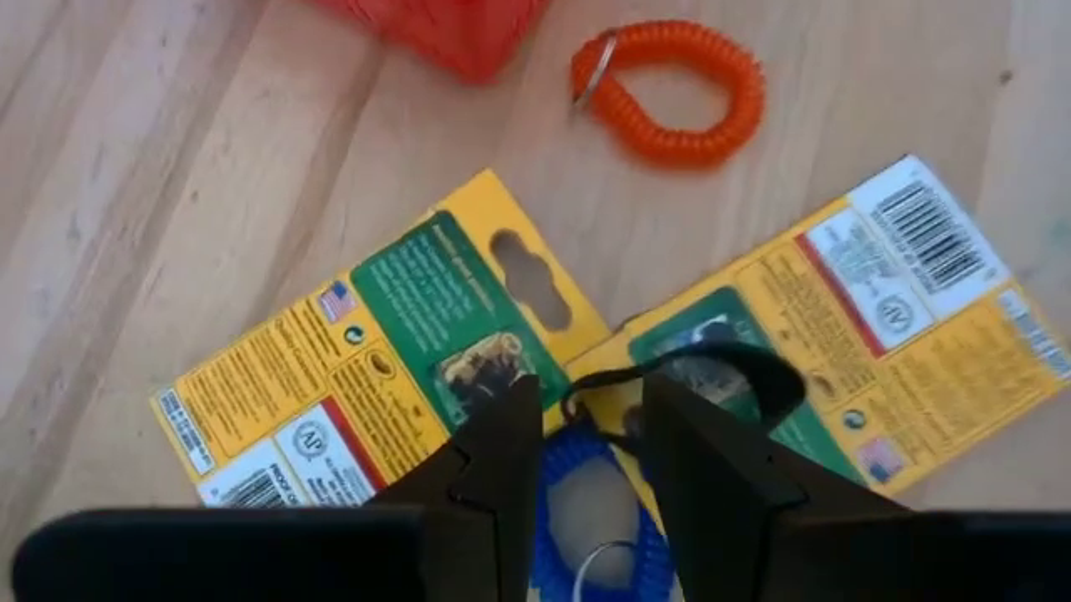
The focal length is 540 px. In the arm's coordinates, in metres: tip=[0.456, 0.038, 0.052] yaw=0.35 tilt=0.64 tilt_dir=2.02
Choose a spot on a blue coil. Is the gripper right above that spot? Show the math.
Blue coil: at (576, 500)
Where the gripper would land: (587, 410)
Error right in the picture ≈ -0.003 m
Error up in the picture ≈ -0.023 m
Picture right, in the arm's axes = (cos(yaw), sin(yaw)) = (cos(0.35), sin(0.35)) = (0.939, 0.343)
Picture up, in the arm's axes = (-sin(yaw), cos(yaw)) = (-0.343, 0.939)
Move = error right × picture right + error up × picture up = -0.003 × (0.939, 0.343) + (-0.023) × (-0.343, 0.939) = (0.005, -0.023) m
New position = tip + move = (0.456, 0.038) + (0.005, -0.023) = (0.461, 0.015) m
Length of the move = √(0.005² + (-0.023)²) = 0.024 m
Lined up (within 0.02 m)? 0.024 ≥ 0.02, so no
